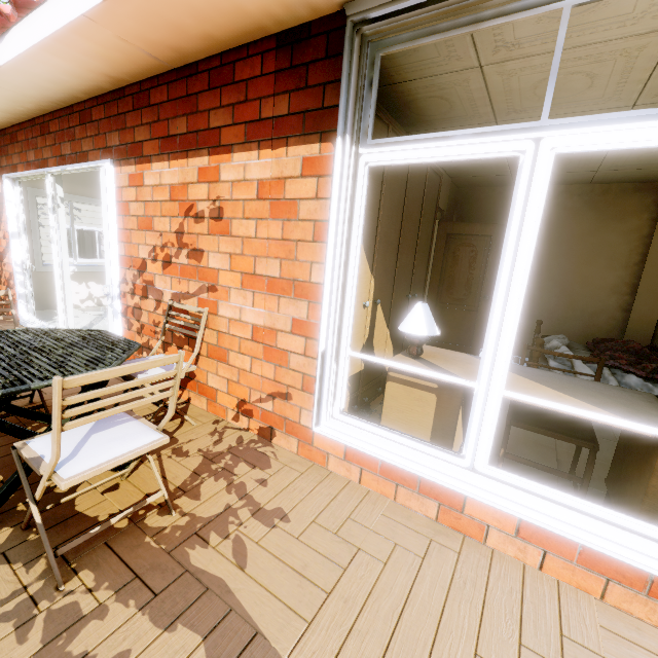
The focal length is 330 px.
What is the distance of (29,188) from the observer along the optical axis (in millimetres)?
5543

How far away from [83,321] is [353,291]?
5.50 metres

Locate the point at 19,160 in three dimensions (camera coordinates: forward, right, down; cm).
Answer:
(431, -406, -220)

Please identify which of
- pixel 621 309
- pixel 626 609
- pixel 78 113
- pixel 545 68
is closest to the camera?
pixel 626 609

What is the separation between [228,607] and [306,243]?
6.09 feet

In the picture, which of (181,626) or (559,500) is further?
(559,500)

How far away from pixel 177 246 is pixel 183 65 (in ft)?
4.34

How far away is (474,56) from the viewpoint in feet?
7.20

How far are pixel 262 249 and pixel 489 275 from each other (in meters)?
4.06

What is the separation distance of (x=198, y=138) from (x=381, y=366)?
95.9 inches

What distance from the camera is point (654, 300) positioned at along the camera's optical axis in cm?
469

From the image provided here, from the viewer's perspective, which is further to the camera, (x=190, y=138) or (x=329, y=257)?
(x=190, y=138)

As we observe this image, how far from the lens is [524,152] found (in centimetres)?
146

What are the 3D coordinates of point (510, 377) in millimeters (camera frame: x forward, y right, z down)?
(1990, 1098, 295)

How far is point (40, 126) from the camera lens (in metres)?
3.84

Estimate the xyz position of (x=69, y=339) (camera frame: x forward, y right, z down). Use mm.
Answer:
(2160, -1704, 71)

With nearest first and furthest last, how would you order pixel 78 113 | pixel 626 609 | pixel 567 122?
pixel 567 122, pixel 626 609, pixel 78 113

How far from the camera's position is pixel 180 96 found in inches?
99.0

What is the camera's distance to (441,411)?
1.98 metres

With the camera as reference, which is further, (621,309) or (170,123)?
(621,309)

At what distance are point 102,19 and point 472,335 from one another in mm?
5358

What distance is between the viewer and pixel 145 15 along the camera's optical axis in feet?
6.36

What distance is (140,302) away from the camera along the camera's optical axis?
3223mm
